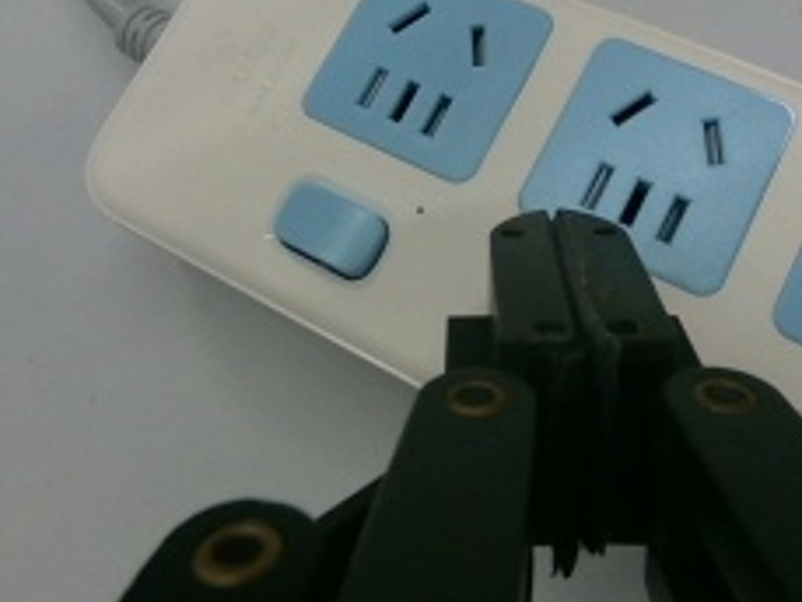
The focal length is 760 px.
**Question:** If the image is revealed gradually from the bottom up, which of the blue switch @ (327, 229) or the power strip appears first?
**Answer:** the blue switch

**Question:** Picture a shutter sliding down over the image from the top. Which gets covered first: the power strip or the blue switch?
**Answer:** the power strip

